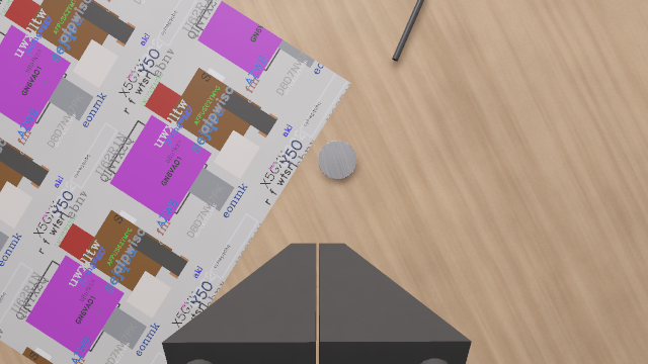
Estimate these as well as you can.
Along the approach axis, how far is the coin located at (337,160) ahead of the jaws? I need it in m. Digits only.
0.091
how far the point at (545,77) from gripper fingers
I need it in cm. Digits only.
15.6
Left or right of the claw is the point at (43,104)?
left
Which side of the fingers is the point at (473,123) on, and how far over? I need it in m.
0.077 to the right
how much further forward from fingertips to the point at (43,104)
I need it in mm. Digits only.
112
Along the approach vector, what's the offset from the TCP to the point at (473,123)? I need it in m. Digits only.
0.098
